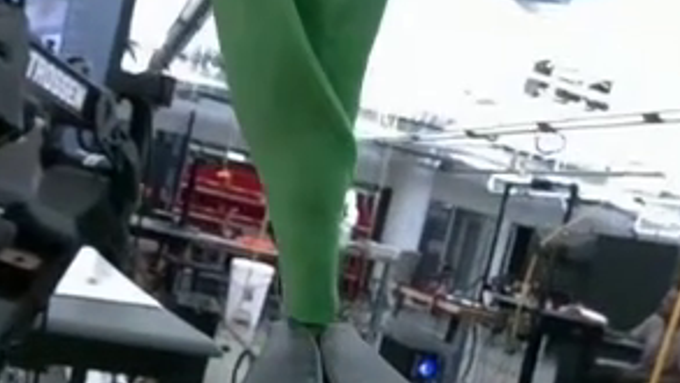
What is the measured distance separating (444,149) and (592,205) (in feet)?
3.735

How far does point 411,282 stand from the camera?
597.6cm

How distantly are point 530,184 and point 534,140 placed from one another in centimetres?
33.0

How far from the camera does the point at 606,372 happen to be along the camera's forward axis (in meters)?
4.965

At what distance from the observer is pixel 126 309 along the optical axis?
3.523 feet

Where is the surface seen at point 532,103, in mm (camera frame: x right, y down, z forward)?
(1401, -644, 5816)

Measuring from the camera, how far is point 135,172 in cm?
68.6

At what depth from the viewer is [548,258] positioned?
5212 millimetres

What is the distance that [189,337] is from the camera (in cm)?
101.4

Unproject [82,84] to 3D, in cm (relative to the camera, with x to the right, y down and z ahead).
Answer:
(-21.3, -8.8, 60.1)

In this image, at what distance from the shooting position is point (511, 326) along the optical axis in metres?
5.280

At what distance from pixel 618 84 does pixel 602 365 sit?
80.36 inches

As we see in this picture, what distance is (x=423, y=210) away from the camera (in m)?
6.020

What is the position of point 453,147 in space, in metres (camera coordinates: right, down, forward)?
(0.848, -0.329, 5.928)

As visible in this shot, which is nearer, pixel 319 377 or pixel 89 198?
pixel 319 377

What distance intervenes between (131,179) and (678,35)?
5.593 metres

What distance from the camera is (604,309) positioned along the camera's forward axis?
5.124 meters

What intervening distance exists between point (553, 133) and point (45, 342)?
5356 mm

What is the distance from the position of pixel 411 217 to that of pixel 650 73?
6.420 feet
